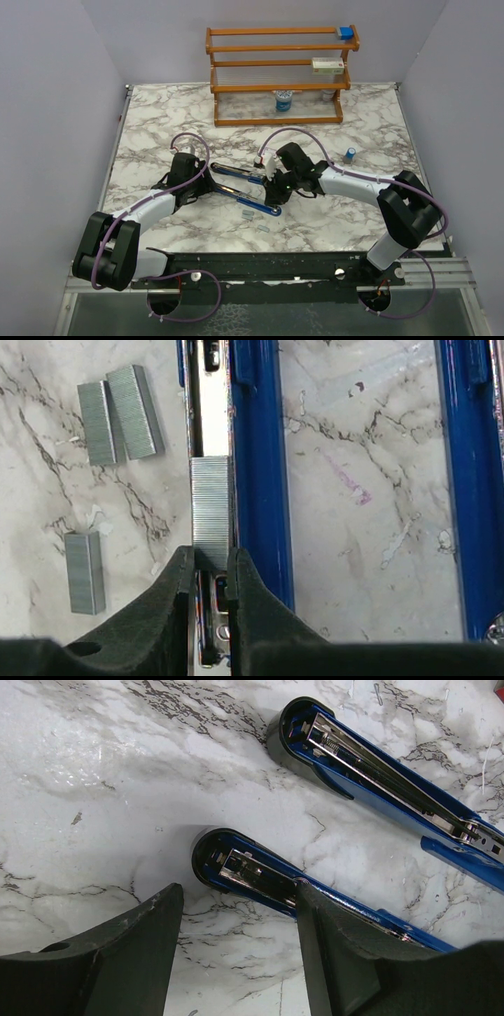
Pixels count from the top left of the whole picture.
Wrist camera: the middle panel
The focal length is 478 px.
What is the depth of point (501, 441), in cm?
12.9
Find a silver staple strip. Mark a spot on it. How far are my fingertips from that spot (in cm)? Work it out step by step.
Where the fingertips would meet: pixel (217, 556), depth ≈ 14.9 cm
Silver staple strip: pixel (211, 510), depth ≈ 14.6 cm
Ahead = object depth − fingertip depth = 14.6 − 14.9 = -0.3 cm
Right of the fingertips ≈ -0.2 cm
Down from the fingertips ≈ -1.4 cm
Total distance = √(ahead² + right² + down²) = √((-0.3)² + (-0.2)² + (-1.4)²) = 1.4 cm
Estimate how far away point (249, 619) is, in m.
0.088
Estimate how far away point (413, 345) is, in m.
0.158
